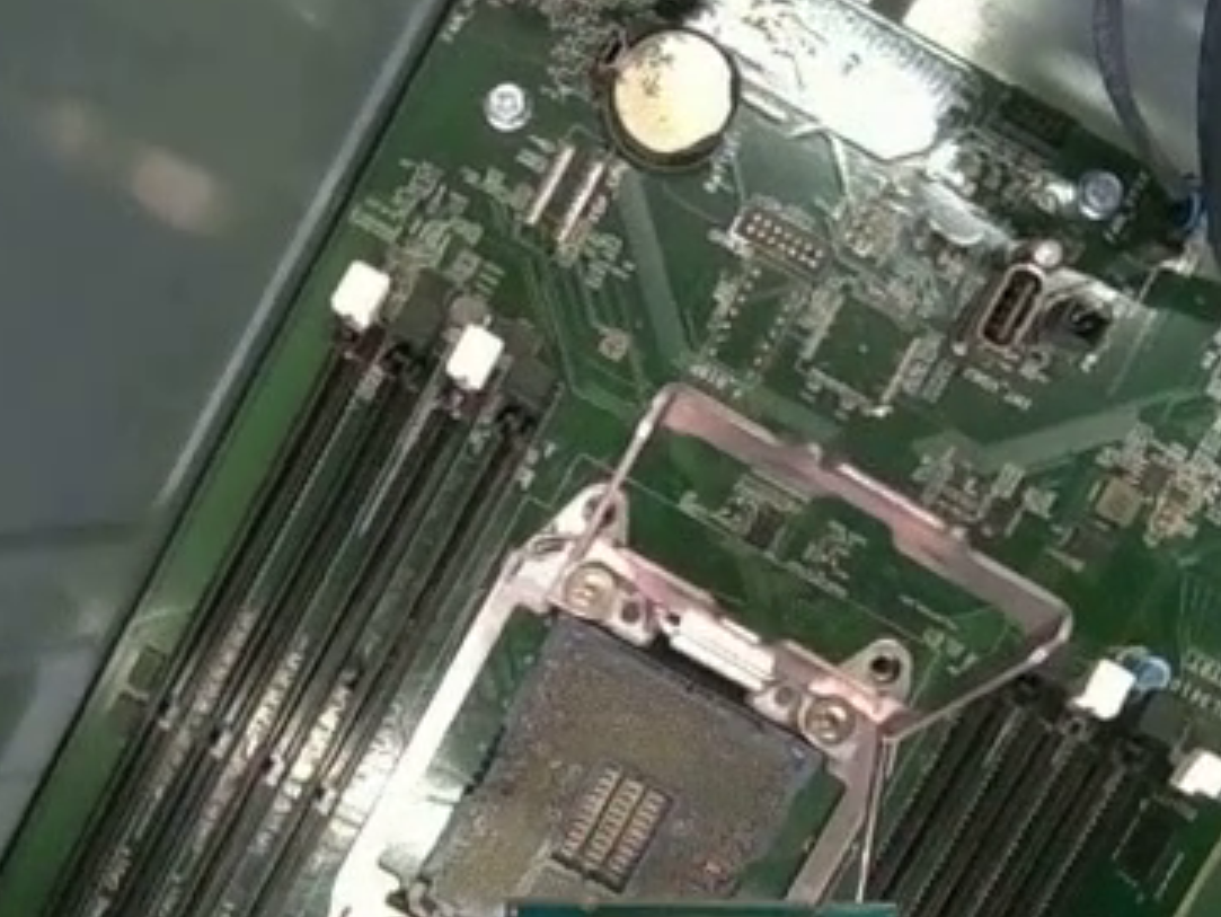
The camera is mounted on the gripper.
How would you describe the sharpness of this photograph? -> Somewhat blurry
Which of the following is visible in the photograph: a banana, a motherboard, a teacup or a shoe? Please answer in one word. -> Motherboard
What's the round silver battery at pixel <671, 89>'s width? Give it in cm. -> 2.3 centimeters.
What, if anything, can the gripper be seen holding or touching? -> Nothing clearly visible
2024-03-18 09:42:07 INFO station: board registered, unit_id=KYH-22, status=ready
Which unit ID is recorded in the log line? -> The recorded unit ID is KYH-22.
